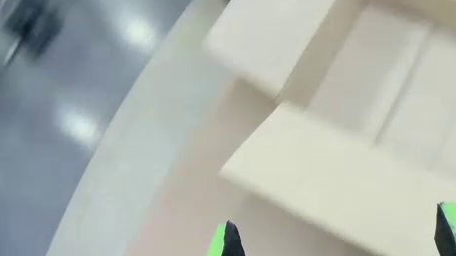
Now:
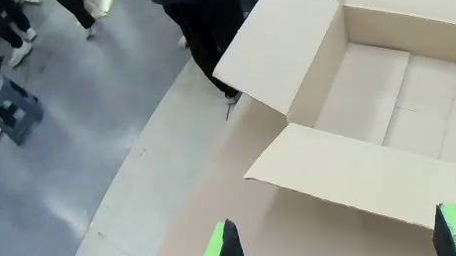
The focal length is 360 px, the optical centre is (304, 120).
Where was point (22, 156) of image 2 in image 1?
[37, 69]
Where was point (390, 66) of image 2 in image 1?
[405, 39]
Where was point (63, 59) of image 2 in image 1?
out of view
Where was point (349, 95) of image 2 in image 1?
[356, 64]
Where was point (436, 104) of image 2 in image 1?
[448, 91]
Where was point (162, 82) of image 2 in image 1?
out of view
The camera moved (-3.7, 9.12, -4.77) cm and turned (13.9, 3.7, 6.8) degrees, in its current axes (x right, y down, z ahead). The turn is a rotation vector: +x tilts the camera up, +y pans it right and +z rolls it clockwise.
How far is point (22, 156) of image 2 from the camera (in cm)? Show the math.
In image 1: (37, 69)
Lens distortion: too large to triangulate
Depth ≈ 171.4 cm
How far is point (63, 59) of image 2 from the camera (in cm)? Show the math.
In image 1: out of view, so can't triangulate
Depth ≈ 213.9 cm
